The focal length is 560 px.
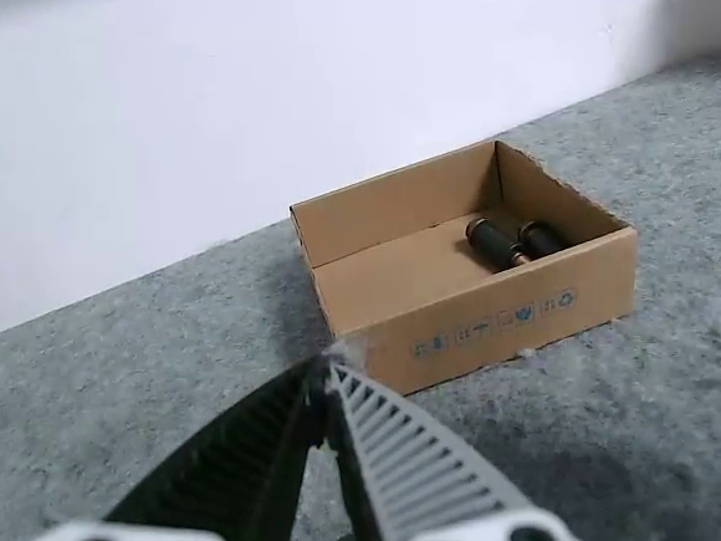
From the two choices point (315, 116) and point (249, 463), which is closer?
point (249, 463)

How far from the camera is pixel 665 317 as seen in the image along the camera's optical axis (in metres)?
0.281

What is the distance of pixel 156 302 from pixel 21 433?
0.411 feet

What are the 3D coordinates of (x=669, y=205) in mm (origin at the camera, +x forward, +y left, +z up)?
(360, -196, 41)

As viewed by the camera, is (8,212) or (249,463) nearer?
(249,463)

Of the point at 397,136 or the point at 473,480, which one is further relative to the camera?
the point at 397,136

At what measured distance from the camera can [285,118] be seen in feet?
1.459

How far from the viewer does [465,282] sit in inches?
13.48

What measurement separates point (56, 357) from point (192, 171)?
167 mm

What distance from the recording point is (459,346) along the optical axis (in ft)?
0.891

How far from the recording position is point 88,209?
1.384 ft

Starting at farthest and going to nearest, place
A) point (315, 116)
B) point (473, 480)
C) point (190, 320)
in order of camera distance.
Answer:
1. point (315, 116)
2. point (190, 320)
3. point (473, 480)

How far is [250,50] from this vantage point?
0.412 m

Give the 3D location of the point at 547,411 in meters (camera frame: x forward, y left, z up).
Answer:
(0.252, -0.084, -0.063)

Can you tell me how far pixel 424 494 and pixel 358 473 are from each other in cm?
1.2

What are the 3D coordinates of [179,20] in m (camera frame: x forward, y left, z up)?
(0.386, 0.123, 0.170)

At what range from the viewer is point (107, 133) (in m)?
0.402

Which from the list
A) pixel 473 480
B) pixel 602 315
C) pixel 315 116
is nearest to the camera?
pixel 473 480

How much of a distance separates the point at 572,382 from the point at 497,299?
52mm

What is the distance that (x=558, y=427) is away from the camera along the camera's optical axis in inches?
9.56

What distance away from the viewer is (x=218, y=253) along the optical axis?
0.463 m

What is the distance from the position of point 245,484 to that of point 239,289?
324mm

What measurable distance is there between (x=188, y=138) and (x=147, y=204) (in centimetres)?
6.1
